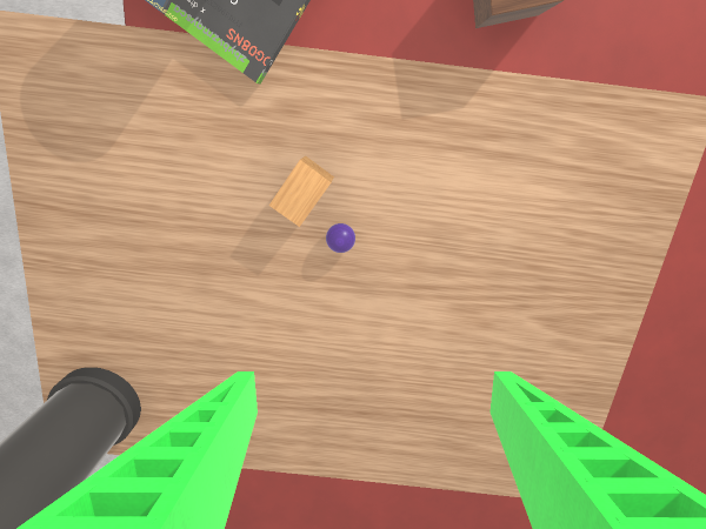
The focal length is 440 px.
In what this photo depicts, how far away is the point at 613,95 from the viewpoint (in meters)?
0.36

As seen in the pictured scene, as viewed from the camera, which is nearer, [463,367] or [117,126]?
[117,126]

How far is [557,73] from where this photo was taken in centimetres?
36.1

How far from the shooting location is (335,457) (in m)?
0.49

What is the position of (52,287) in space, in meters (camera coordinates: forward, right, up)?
(0.436, -0.295, -0.023)

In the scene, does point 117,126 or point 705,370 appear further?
point 705,370

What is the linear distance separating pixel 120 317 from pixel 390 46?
1.181 feet

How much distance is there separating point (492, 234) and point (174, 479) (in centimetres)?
37.3

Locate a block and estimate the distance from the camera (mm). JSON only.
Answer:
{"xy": [301, 191], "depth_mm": 362}

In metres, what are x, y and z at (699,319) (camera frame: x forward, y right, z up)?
(0.427, 0.338, -0.053)

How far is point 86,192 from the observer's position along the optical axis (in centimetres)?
40.4

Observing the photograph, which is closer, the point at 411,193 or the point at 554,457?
the point at 554,457

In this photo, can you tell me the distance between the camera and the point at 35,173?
400 mm

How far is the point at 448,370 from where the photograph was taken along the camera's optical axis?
0.45 m

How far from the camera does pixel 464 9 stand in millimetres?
349

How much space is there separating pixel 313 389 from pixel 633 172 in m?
0.37

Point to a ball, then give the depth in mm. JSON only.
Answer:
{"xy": [340, 238], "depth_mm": 384}

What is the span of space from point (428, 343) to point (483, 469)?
0.569 feet

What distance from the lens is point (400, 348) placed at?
0.45 m
